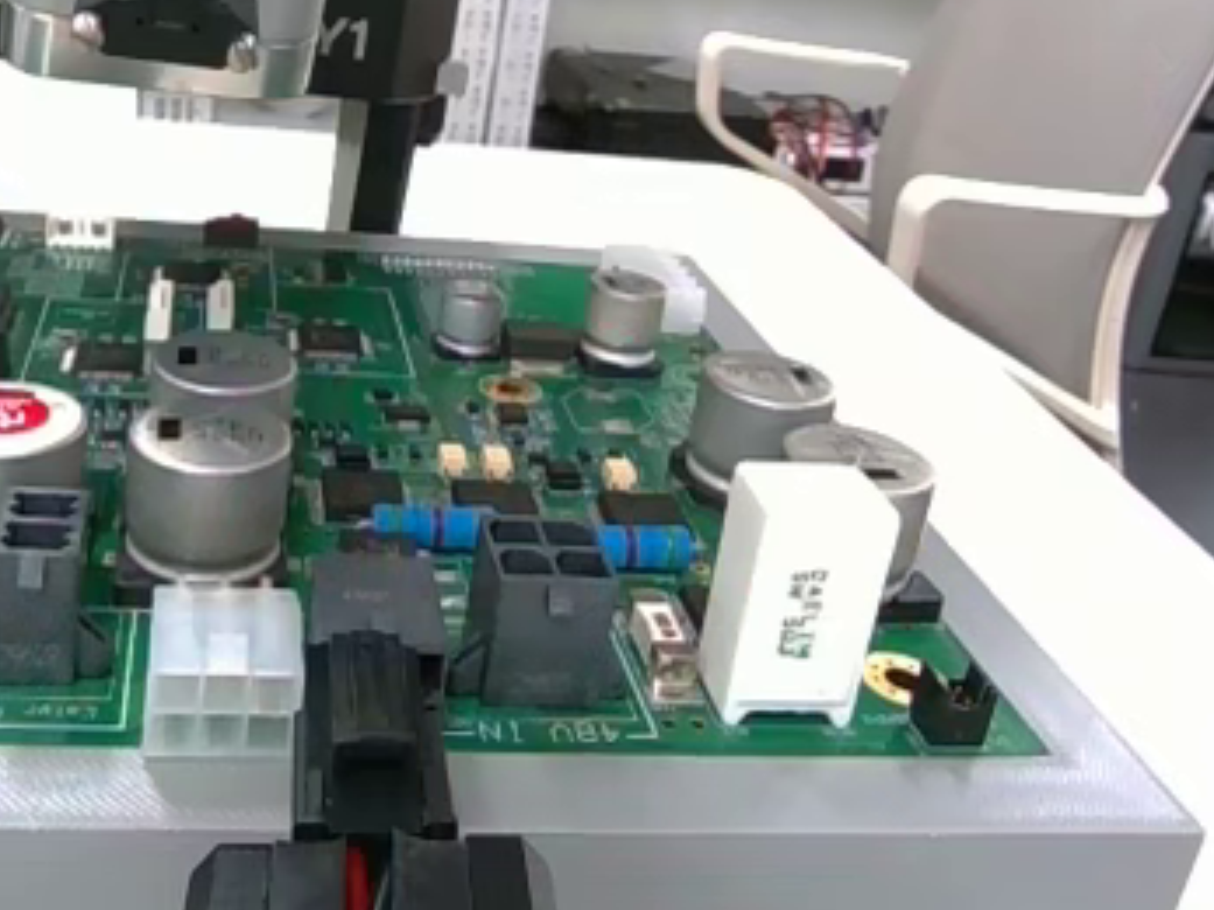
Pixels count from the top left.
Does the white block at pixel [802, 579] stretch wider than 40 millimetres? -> no
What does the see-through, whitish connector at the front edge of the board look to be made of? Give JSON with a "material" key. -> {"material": "plastic"}
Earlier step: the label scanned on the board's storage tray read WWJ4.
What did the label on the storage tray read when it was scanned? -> It read WWJ4.
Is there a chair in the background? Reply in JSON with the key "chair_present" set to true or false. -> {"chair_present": true}
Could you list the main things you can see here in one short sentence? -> I can see a green circuit board with silver capacitors, connectors and blue resistors in a grey frame, plus a white table and a chair.
